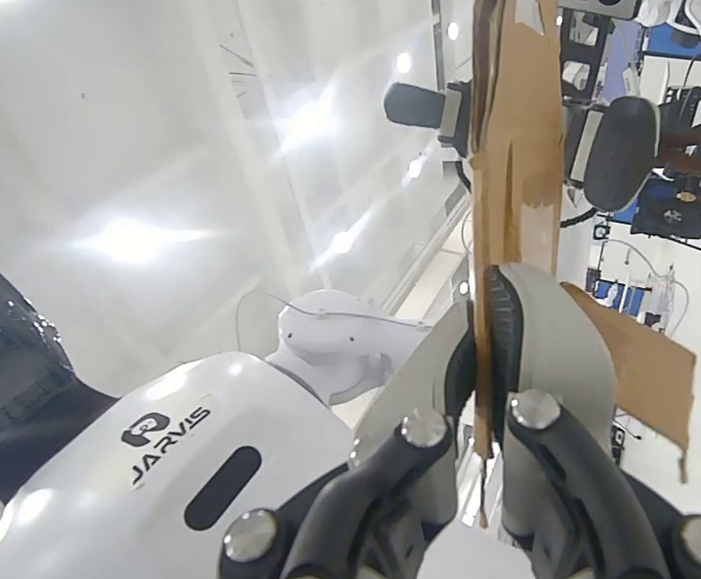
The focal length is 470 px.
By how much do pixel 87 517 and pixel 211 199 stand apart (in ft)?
16.28

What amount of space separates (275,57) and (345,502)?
218.40 inches

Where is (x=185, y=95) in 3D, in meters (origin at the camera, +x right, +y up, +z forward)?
(-1.433, 1.771, 4.684)

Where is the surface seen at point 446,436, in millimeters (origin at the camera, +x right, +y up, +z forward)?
(18, -26, 81)

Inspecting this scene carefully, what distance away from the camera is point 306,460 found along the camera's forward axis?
1.400ft

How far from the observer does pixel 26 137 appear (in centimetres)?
397.6

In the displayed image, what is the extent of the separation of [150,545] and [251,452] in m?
0.09

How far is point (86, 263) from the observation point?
4.49 metres

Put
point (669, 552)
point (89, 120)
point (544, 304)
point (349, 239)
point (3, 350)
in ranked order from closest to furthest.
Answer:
point (669, 552) → point (544, 304) → point (3, 350) → point (89, 120) → point (349, 239)

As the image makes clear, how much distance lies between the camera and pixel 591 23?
0.920 ft

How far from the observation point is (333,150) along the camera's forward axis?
5.78m

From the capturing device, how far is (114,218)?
454.1 centimetres

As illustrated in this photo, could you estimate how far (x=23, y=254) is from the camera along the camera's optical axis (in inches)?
163.30

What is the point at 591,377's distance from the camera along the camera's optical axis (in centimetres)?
8.5

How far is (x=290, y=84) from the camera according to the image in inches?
204.98

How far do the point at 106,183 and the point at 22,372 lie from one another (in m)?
4.35

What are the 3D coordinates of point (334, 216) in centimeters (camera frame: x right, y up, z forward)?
(-9.3, 92.3, 607.1)

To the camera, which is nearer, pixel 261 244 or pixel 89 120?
pixel 89 120

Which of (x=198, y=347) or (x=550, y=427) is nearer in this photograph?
(x=550, y=427)

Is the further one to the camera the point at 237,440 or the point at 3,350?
the point at 3,350

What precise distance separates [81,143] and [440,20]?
4.68 meters

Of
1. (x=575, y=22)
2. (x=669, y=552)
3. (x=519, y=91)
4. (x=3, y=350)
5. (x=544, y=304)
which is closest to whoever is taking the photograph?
(x=669, y=552)

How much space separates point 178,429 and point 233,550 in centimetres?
36.4
